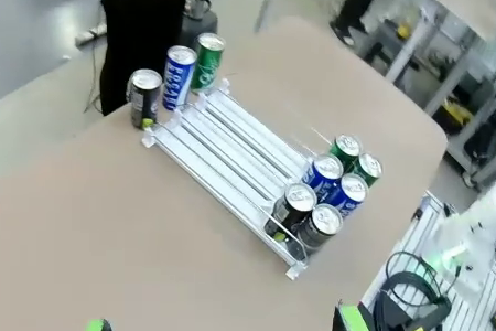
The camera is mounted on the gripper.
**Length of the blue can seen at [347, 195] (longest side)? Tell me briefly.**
About 6.4 cm.

